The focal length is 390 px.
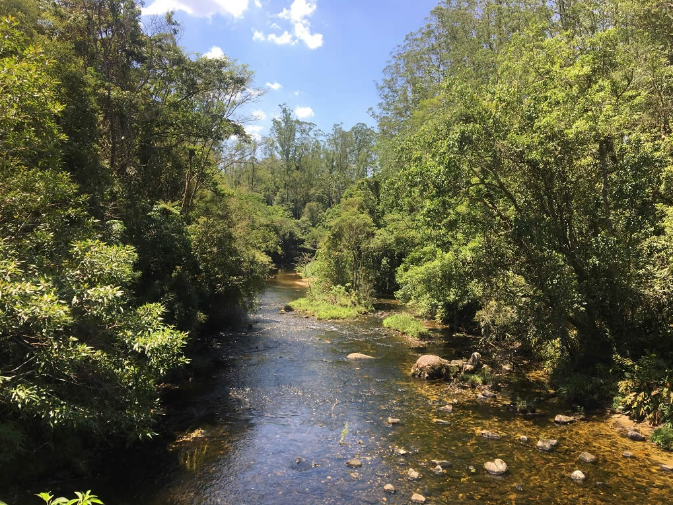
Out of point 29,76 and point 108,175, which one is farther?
point 108,175

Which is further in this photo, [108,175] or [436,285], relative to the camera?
[436,285]

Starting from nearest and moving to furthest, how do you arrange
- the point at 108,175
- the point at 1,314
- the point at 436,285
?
the point at 1,314
the point at 108,175
the point at 436,285

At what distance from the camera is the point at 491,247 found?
15.8m

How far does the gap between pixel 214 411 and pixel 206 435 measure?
181 centimetres

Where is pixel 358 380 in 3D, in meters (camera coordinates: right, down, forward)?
(0.91, 5.38, 16.21)

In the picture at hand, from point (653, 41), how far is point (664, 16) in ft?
3.43

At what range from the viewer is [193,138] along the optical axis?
28680 millimetres

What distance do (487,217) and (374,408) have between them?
866cm

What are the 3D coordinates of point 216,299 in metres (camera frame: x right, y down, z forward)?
(-7.67, 3.02, 24.59)

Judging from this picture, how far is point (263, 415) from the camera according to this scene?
13030 millimetres

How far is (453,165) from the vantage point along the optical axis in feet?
47.4

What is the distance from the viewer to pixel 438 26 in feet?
136

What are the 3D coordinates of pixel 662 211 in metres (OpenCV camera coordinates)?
(10.48, -1.30, 12.38)

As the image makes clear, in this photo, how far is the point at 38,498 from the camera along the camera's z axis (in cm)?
803

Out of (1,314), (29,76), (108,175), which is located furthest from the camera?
(108,175)

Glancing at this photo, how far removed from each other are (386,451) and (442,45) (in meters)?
42.5

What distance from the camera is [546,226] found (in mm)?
13670

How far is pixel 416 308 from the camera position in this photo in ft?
105

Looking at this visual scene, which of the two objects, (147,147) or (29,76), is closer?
(29,76)

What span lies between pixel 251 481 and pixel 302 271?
137 feet

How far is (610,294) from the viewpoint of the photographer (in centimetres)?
1328

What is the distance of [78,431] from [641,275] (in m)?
17.3
